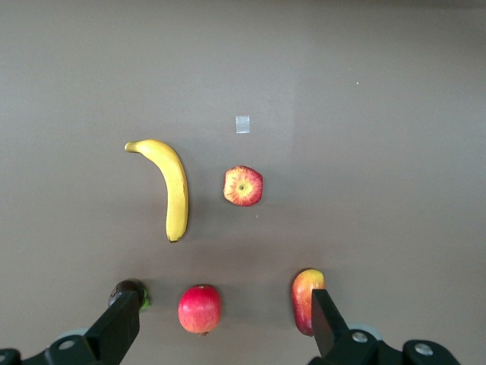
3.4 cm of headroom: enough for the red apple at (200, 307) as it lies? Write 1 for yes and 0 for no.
0
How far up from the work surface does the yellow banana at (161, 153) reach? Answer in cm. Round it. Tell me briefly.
It stands 4 cm high.
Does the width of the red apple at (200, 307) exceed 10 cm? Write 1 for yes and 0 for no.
0
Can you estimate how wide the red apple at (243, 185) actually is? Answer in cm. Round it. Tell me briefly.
Looks like 6 cm.
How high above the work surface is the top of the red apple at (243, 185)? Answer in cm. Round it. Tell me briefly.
Its top is 6 cm up.
